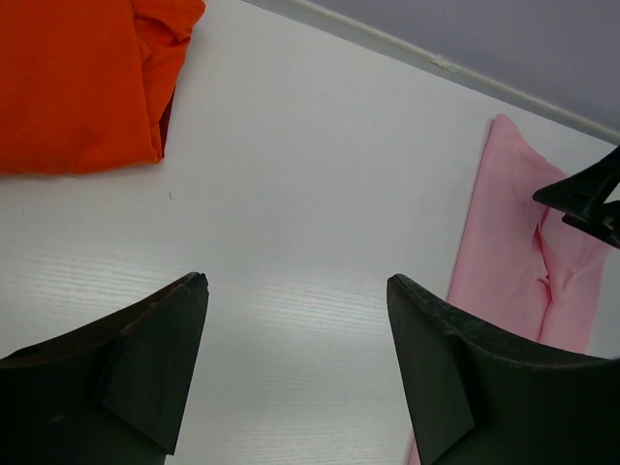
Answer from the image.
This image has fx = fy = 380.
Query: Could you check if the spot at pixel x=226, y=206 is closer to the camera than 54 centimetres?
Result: Yes
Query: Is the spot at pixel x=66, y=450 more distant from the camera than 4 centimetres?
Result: Yes
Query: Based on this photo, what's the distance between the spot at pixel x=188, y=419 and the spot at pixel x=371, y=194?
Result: Around 29.2 centimetres
